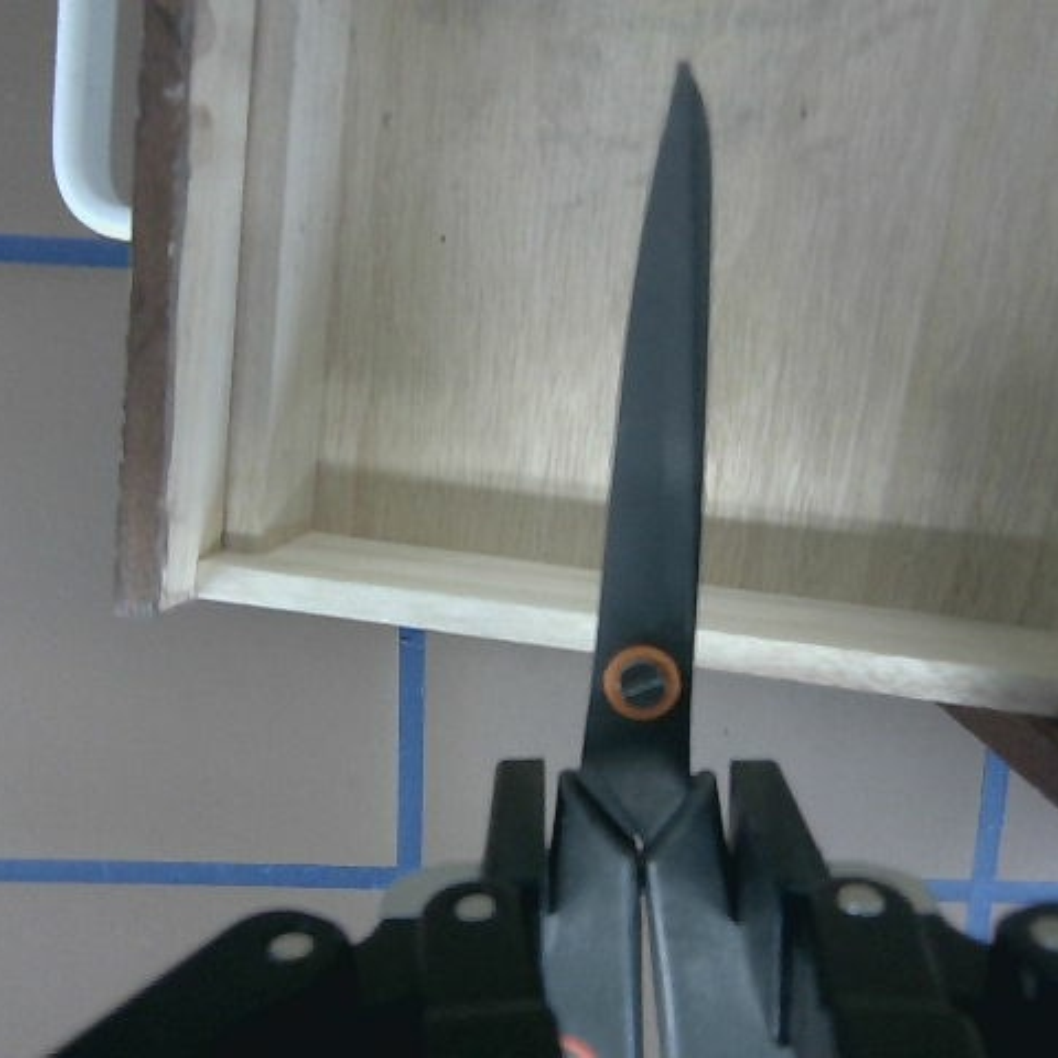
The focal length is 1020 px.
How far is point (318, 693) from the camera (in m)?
0.40
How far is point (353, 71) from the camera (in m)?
0.26
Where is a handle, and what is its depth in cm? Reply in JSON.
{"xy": [82, 89], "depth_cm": 23.6}
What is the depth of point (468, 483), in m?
0.27
